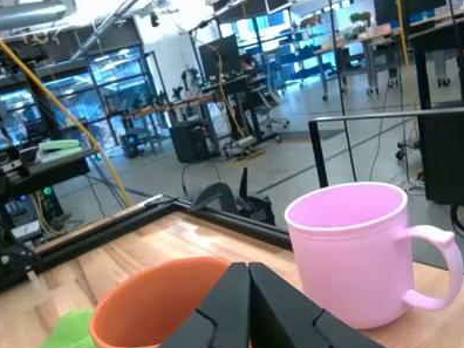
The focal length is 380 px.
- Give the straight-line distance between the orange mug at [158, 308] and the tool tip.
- About 15.5cm.
